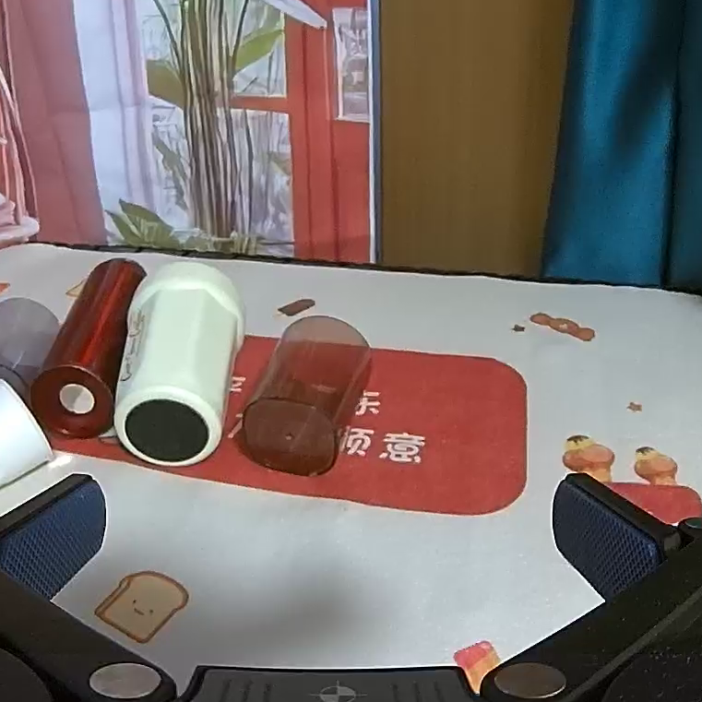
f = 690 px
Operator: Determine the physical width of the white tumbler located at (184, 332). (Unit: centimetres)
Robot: about 7 centimetres
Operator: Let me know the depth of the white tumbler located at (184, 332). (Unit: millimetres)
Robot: about 447 millimetres
